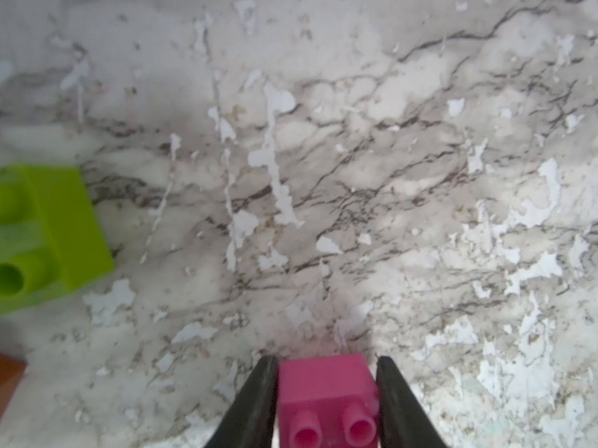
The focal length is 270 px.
[request] Where does the lime green brick sit laterally compared with the fingertips? Roughly is fine.
[reply] left 8 cm
[request] Need the vertical delta between the gripper's pointing axis and the lime green brick in gripper coordinates. Roughly is fine.
[reply] up 5 cm
